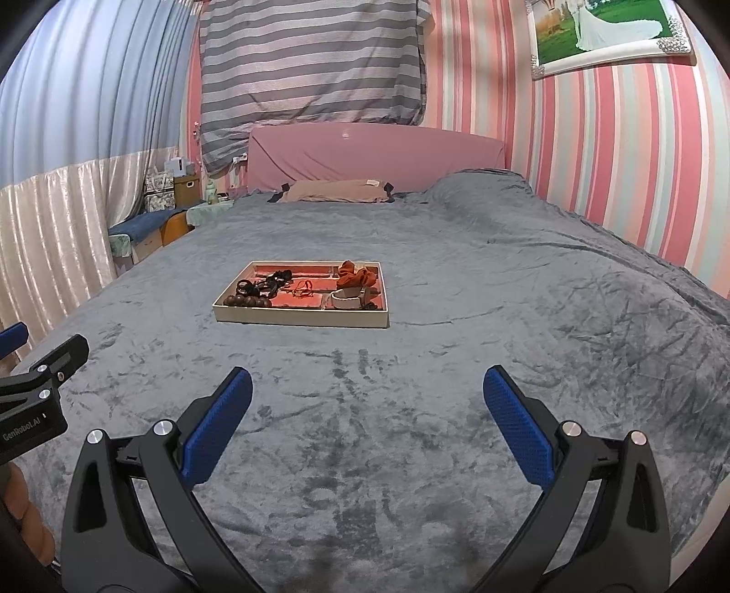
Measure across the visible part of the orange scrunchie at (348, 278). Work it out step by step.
True size: about 7.3 cm
Opposite edges: (338, 274), (373, 272)
Apparent size = sqrt((373 - 338)^2 + (274 - 272)^2) = 35 px
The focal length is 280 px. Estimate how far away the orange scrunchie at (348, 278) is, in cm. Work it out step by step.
Distance = focal length * true size / apparent size = 280 * 7.3 / 35 = 58.4 cm
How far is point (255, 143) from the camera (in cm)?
184.3
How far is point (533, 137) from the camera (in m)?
1.49
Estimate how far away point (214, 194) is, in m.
1.97
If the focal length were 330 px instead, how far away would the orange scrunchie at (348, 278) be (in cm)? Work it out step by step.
Distance = focal length * true size / apparent size = 330 * 7.3 / 35 = 68.8 cm
